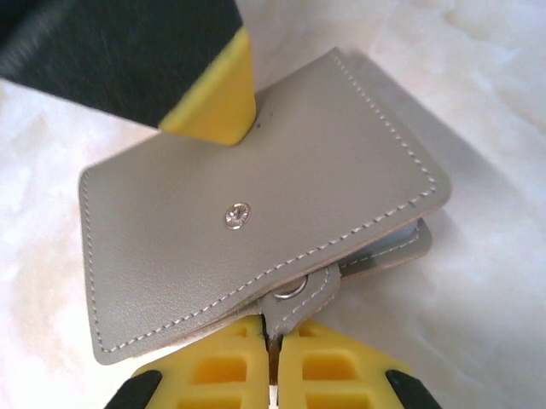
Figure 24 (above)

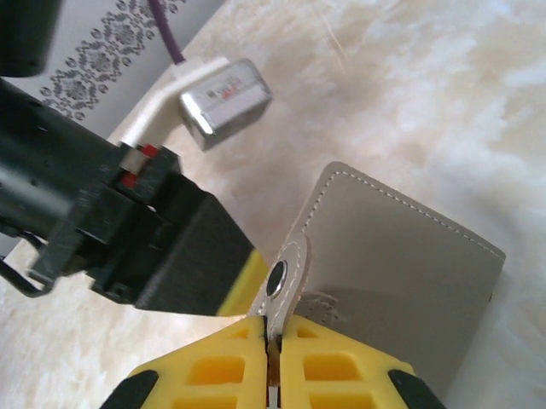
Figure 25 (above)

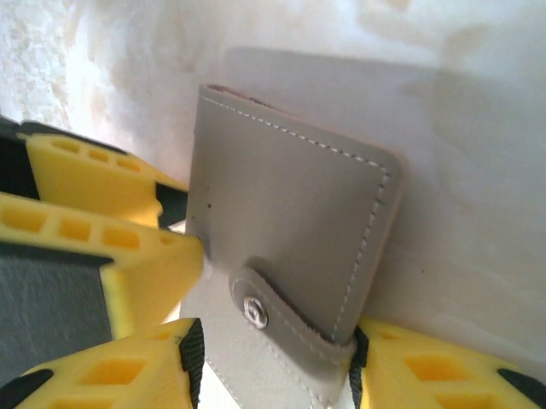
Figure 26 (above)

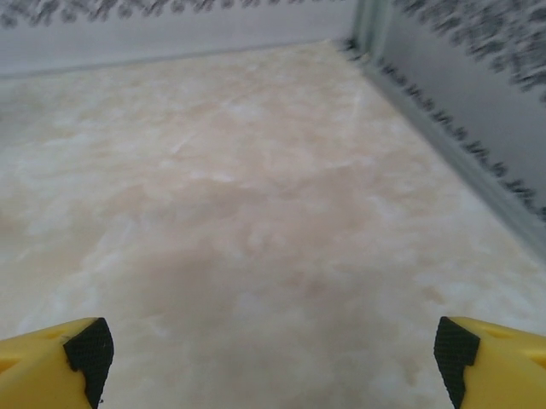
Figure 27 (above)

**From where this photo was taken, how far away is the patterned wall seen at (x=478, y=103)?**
33.1 centimetres, roughly.

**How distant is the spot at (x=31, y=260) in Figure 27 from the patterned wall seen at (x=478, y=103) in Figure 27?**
Looks like 40.1 centimetres.

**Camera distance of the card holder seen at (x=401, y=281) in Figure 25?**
It's about 10.9 centimetres away.

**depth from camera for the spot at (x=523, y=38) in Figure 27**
About 27.7 centimetres from the camera.

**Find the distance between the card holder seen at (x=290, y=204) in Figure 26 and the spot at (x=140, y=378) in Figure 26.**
That's roughly 5.1 centimetres.

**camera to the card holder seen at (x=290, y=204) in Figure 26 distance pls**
8.8 centimetres or so.

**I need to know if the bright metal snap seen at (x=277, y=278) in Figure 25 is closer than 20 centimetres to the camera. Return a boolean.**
True

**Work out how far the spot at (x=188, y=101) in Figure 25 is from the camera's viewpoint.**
Looks like 15.6 centimetres.

